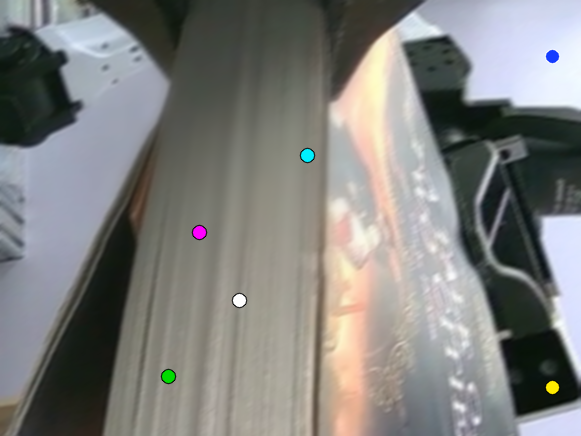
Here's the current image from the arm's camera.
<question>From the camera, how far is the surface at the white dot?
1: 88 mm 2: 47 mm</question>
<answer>1</answer>
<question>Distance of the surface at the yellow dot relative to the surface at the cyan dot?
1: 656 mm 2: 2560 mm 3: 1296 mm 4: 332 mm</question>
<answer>4</answer>
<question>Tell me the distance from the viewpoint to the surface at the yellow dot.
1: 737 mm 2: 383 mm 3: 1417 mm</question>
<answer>2</answer>
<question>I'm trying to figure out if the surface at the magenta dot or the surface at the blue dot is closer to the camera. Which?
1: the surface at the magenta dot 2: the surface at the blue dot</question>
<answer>1</answer>
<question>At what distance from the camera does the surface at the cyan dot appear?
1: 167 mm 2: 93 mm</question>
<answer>2</answer>
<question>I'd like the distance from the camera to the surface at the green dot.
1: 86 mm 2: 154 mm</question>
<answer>1</answer>
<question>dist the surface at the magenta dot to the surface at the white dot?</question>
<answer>10 mm</answer>
